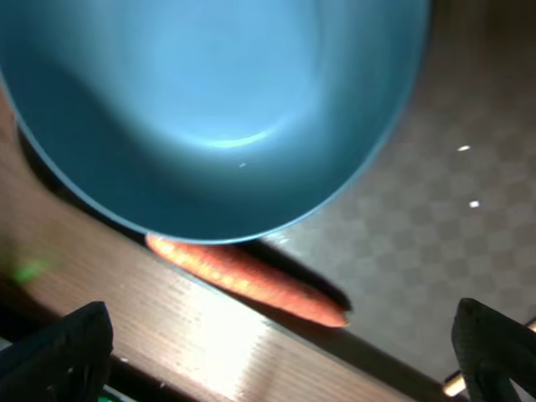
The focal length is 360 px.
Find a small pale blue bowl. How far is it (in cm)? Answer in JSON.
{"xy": [208, 109], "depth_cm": 21.0}
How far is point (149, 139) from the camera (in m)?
0.217
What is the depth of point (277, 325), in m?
0.240
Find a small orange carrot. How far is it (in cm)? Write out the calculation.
Location: (228, 268)
Edge pixels: (147, 235), (344, 314)
Span in the image = sqrt((344 - 147)^2 + (314 - 235)^2) = 212 px
Physical span: about 13.1 cm
Distance from the camera = focal length * physical span / span in the image = 360 * 13.1 / 212 = 22.2 cm
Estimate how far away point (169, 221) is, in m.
0.193
